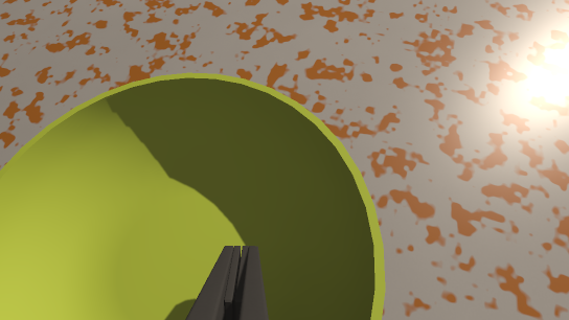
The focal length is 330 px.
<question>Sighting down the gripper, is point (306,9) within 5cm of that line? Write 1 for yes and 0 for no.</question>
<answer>0</answer>
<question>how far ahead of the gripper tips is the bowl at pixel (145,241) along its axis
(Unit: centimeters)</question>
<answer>Approximately 2.0cm.</answer>
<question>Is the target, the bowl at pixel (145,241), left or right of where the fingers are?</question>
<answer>That's left.</answer>
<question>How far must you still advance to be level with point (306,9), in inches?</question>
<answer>Point (306,9): 4.9in.</answer>
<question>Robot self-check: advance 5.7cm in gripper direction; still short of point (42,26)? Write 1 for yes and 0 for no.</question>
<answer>1</answer>
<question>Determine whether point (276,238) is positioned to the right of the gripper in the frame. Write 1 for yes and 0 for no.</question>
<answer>1</answer>
